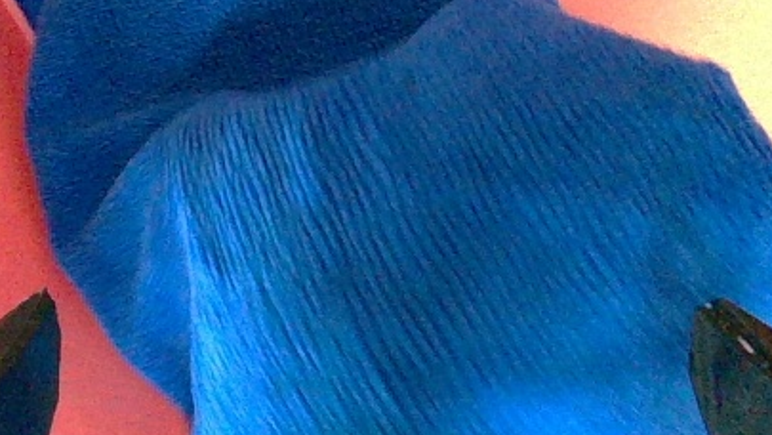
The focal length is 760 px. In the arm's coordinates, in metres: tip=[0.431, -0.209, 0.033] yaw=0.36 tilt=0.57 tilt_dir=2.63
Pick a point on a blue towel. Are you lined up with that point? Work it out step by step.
Blue towel: pixel (412, 254)
Spot straight below the gripper: (386, 291)
Gap right in the image: about 0.003 m
Gap up in the image: about 0.005 m
Image right, in the arm's axes = (cos(yaw), sin(yaw)) = (cos(0.36), sin(0.36)) = (0.936, 0.352)
Image up, in the arm's axes = (-sin(yaw), cos(yaw)) = (-0.352, 0.936)
Move = gap right * image right + gap up * image up = 0.003 * (0.936, 0.352) + 0.005 * (-0.352, 0.936) = (0.001, 0.006) m
Target = tip + move = (0.431, -0.209) + (0.001, 0.006) = (0.432, -0.203) m
Length of the move = sqrt(0.001^2 + 0.006^2) = 0.006 m
Lined up (within 0.02 m)? 0.006 < 0.02, so yes
